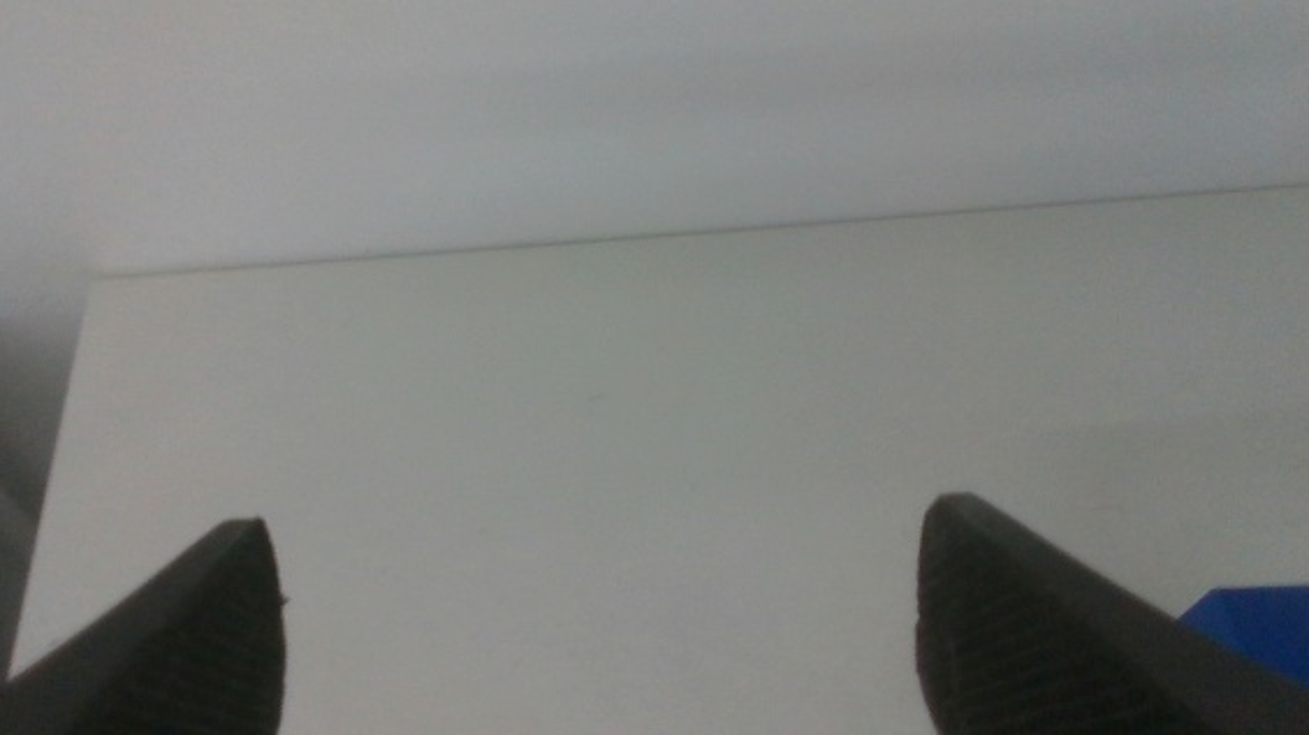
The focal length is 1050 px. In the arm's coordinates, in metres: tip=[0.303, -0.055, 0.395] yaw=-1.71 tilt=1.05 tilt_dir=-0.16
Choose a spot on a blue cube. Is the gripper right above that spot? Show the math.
Blue cube: at (1259, 620)
Where the gripper would land: below the picture
Offset right in the picture ≈ 0.240 m
Offset up in the picture ≈ 0.096 m
Picture right, in the arm's axes = (cos(yaw), sin(yaw)) = (cos(-1.71), sin(-1.71)) = (-0.139, -0.990)
Picture up, in the arm's axes = (-sin(yaw), cos(yaw)) = (0.990, -0.139)
Move = offset right × picture right + offset up × picture up = 0.240 × (-0.139, -0.990) + 0.096 × (0.990, -0.139) = (0.062, -0.251) m
Goal = tip + move = (0.303, -0.055) + (0.062, -0.251) = (0.365, -0.306) m
Distance to move = √(0.062² + (-0.251)²) = 0.259 m
Lined up (within 0.02 m)? 0.259 ≥ 0.02, so no
